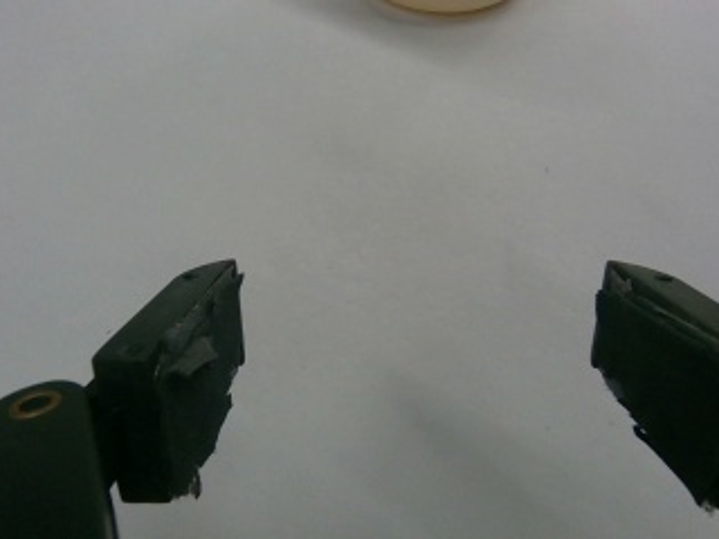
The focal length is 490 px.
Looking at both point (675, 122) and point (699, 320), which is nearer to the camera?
point (699, 320)

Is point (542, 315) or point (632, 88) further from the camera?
point (632, 88)

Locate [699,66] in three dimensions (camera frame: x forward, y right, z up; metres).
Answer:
(0.223, 0.160, 0.095)

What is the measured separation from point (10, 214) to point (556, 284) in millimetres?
200

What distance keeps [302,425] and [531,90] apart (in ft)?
0.559

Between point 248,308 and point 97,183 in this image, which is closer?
point 248,308

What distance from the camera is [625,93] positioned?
214 mm

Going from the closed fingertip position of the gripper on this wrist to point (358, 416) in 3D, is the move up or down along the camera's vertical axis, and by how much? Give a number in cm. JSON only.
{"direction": "down", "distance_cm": 3.8}

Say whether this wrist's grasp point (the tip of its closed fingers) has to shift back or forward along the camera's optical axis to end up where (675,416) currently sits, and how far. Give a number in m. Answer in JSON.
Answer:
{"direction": "back", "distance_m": 0.038}

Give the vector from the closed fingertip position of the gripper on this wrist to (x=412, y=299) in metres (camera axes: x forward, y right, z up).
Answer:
(0.054, 0.006, -0.004)

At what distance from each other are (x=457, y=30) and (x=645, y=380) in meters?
0.202

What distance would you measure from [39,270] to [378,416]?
0.417 ft

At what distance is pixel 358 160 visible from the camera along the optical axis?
0.638 feet

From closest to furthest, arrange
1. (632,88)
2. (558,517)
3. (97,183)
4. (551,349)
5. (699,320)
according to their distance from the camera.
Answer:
(699,320) → (558,517) → (551,349) → (97,183) → (632,88)

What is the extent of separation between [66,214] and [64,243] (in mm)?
13

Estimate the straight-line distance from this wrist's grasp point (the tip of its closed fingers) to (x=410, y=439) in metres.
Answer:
0.056

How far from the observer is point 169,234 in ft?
0.586

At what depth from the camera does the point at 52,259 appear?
17.4 centimetres

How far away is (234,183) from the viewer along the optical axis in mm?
189

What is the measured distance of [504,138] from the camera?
0.201 m

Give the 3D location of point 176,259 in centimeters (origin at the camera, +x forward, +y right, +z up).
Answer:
(17.4, -6.4, 0.4)

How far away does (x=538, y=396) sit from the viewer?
0.152 m

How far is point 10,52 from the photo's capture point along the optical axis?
22.4 centimetres

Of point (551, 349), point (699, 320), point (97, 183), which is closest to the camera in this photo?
point (699, 320)

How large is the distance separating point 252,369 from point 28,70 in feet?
0.577

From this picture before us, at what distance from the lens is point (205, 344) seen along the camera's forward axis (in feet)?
0.262

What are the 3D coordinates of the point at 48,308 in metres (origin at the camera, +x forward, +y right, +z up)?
(0.165, -0.104, -0.013)
